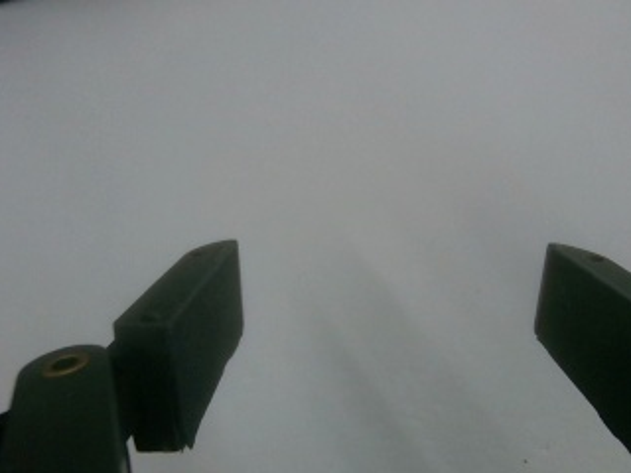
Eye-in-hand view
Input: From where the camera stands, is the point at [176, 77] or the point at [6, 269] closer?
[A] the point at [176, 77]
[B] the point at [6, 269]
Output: [B]
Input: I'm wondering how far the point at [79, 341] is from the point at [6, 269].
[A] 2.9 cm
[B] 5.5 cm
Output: [B]
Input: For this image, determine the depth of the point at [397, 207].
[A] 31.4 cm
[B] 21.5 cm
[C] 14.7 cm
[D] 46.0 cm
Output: [B]
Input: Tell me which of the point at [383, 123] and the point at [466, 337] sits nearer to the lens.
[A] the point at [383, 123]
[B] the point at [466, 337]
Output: [B]
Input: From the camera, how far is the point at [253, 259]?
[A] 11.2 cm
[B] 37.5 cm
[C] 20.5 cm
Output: [C]
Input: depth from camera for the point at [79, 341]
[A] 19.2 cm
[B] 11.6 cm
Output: [A]
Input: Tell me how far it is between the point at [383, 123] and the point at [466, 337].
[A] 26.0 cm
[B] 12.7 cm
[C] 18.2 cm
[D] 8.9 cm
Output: [B]
